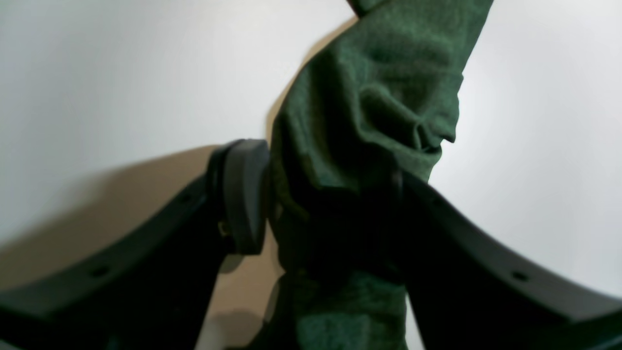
Question: i need the depth for the point at <238, 126>
(Unit: centimetres) No need to be exact.
Answer: Roughly 13cm

Question: Which has more distance from the camera: the point at <89, 128> or the point at <473, 76>?
Answer: The point at <473, 76>

Question: Between the point at <149, 234> and the point at <153, 200>, what's closest to the camera?
Answer: The point at <149, 234>

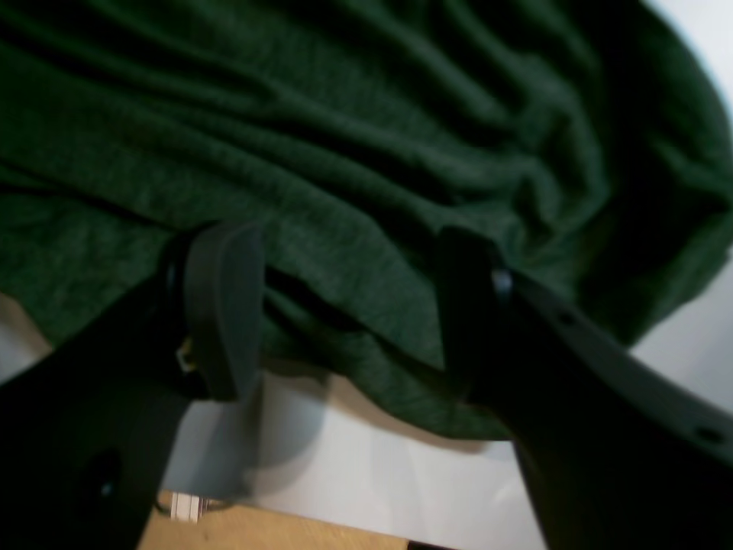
Question: i need the depth for the point at <598, 134>
(Unit: centimetres) No need to be exact.
Answer: Roughly 17cm

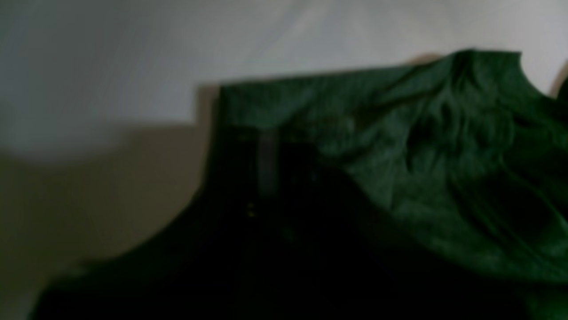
Question: i need the depth for the point at <97, 139>
(Unit: centimetres) No need to be exact.
Answer: Roughly 15cm

